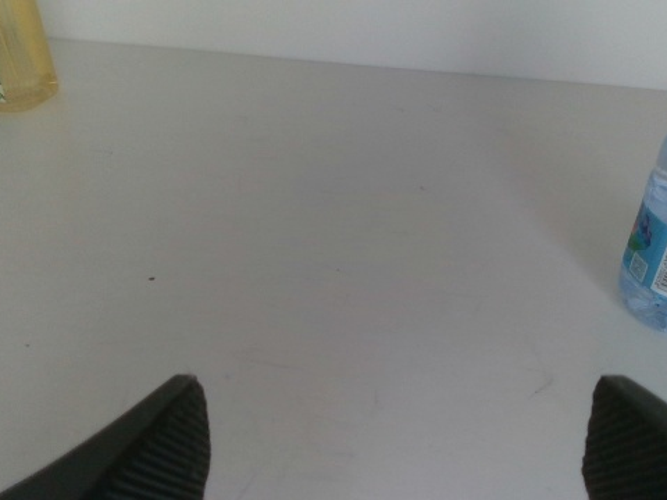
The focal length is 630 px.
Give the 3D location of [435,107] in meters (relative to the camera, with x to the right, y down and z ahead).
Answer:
(0.089, -0.125, 0.547)

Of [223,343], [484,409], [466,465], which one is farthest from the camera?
[223,343]

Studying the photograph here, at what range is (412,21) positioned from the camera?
1.892 ft

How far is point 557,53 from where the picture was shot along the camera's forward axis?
57.3cm

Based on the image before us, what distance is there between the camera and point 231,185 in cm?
44.3

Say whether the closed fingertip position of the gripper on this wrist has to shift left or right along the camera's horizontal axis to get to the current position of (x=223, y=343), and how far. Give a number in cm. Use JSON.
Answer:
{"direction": "left", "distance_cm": 6.9}

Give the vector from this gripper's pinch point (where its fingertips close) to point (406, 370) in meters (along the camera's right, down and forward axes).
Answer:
(0.023, 0.028, 0.191)

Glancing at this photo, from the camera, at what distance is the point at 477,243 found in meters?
0.39

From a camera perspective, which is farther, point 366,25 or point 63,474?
point 366,25

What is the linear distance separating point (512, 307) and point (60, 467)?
0.965ft

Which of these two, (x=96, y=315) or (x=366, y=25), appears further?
(x=366, y=25)

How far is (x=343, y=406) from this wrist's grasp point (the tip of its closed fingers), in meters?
0.18

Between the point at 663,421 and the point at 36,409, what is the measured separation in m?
0.27

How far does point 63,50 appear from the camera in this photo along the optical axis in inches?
25.00

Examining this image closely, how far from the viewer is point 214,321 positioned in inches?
13.24

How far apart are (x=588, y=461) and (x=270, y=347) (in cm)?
22.1

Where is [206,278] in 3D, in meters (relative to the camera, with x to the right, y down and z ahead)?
(-0.072, 0.016, 0.364)

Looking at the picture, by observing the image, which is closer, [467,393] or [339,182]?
[467,393]

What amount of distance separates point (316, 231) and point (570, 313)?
161mm

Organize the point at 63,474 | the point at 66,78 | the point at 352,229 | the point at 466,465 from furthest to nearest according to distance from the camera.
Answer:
the point at 66,78, the point at 352,229, the point at 466,465, the point at 63,474

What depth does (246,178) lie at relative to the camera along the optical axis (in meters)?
0.45

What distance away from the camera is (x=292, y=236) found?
1.301 feet

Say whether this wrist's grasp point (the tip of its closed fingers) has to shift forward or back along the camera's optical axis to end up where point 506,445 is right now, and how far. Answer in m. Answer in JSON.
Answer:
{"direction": "forward", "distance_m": 0.157}

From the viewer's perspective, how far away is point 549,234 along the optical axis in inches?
15.75

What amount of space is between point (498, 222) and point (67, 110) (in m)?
0.36

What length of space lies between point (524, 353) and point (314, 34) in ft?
1.31

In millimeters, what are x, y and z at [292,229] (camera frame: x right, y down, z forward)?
(-26, -13, 402)
